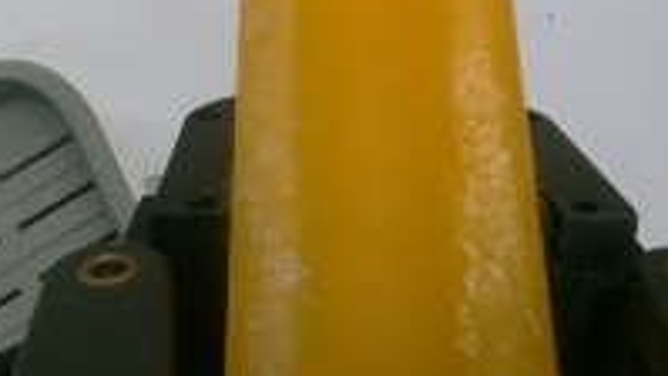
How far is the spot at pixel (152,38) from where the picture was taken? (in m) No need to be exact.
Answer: 0.26 meters
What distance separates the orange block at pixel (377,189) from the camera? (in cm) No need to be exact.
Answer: 8 centimeters
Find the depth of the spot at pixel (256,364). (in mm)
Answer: 72 millimeters
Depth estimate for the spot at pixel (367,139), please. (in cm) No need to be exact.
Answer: 8 centimeters
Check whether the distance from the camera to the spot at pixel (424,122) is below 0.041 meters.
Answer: no
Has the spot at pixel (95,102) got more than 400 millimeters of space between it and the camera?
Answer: no
